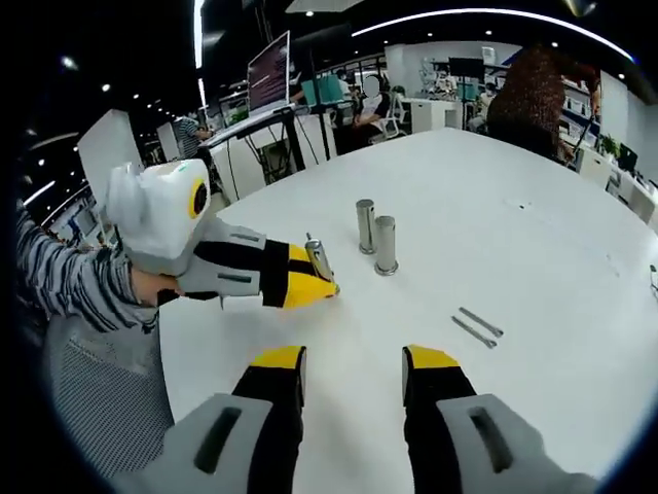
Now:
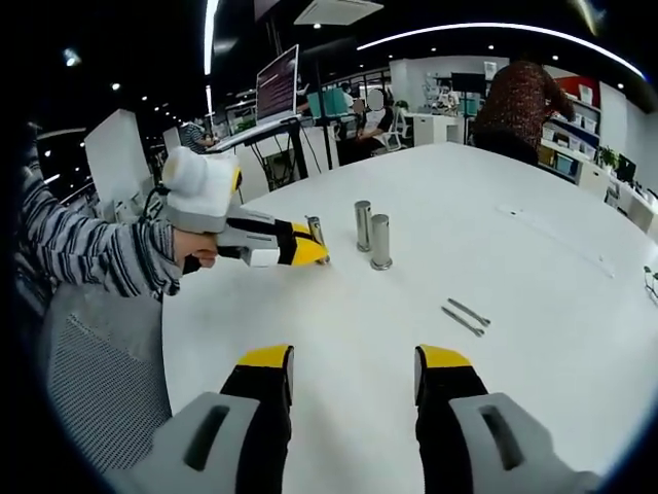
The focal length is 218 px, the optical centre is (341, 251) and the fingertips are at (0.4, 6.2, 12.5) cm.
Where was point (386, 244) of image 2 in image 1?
[392, 248]
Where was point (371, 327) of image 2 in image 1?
[377, 341]
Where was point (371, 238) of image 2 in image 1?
[375, 239]
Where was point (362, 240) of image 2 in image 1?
[365, 241]
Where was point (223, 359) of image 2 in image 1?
[226, 374]
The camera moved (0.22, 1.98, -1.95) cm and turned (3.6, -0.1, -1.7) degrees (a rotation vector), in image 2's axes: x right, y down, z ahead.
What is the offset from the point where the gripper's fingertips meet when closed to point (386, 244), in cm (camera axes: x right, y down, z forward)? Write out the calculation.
Same point in image 1: (392, 248)
Lens distortion: small
Without the rotation = (392, 248) rotated by (-3.6, 0.1, 1.7) degrees = (392, 263)
Shift in y = 263 − 244 = 19 px
Pixels from centre = 263 − 251 = 12 px
Depth = (focal length × move down − pixels from centre × move ahead) / shift = (218 × 1.98 − 12 × (-1.95)) / 19 = (431.64 − (-23.4)) / 19 = 455.04 / 19 = 23.9 cm
Right of the camera = (x − centre x) × depth / focal length = (386 − 341) × 23.9 / 218 = 4.9 cm
Down from the camera = (y − centre y) × depth / focal length = (244 − 251) × 23.9 / 218 = -0.8 cm
Offset = (right, down, depth) − fingertips = (4.9, -0.8, 23.9) − (0.4, 6.2, 12.5) = (4.5, -7.0, 11.4) cm
Is that point where the fingertips would close? no
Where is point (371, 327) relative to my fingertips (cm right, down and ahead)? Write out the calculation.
Same point in image 1: (377, 341)
Lens distortion: small
Without the rotation = (377, 341) rotated by (-3.6, 0.1, 1.7) degrees = (375, 359)
Shift in y = 359 − 327 = 32 px
Pixels from centre = 359 − 251 = 108 px
Depth = (focal length × move down − pixels from centre × move ahead) / shift = (218 × 1.98 − 108 × (-1.95)) / 32 = (431.64 − (-210.6)) / 32 = 642.24 / 32 = 20.1 cm
Right of the camera ≈ 2.9 cm
Down from the camera ≈ 7.4 cm
Offset = (right, down, depth) − fingertips = (2.9, 7.4, 20.1) − (0.4, 6.2, 12.5) = (2.5, 1.2, 7.6) cm
Is that point where the fingertips would close? no
